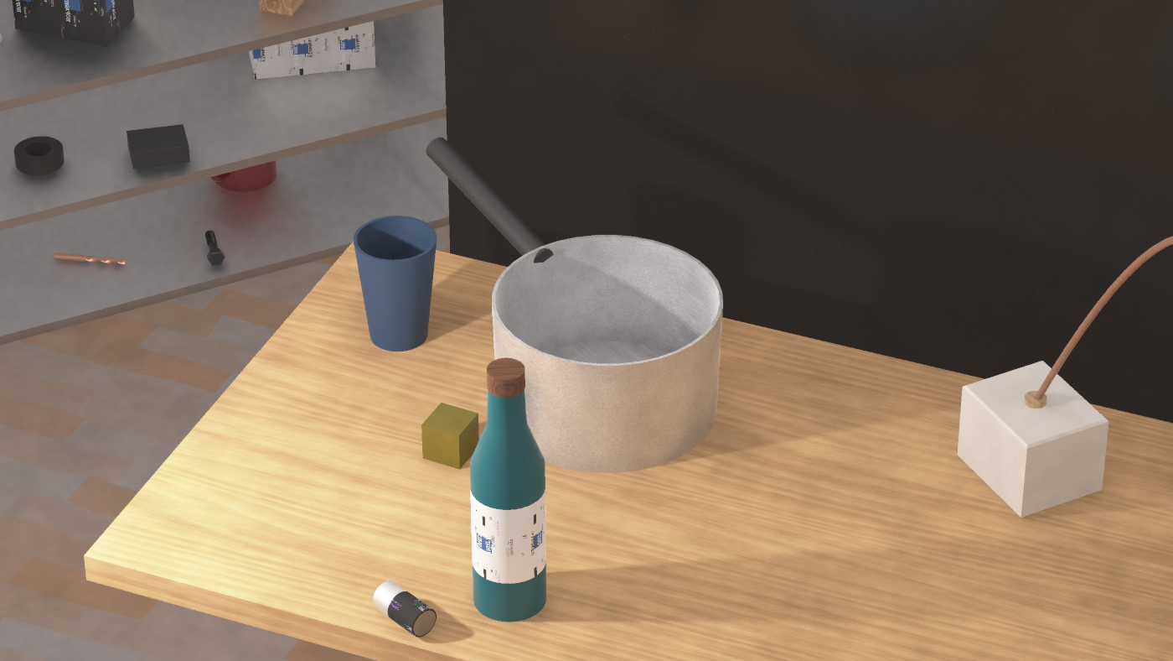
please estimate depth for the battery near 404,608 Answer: 2.83 m.
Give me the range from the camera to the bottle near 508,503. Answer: 2.78 m.
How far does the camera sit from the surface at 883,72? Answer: 3.26 m.
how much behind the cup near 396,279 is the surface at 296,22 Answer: 1.12 m.
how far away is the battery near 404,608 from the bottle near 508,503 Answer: 0.13 m.
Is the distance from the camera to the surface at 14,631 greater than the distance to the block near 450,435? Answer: Yes.
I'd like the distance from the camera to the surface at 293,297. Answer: 4.34 m.
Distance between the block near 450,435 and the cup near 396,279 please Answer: 0.18 m.
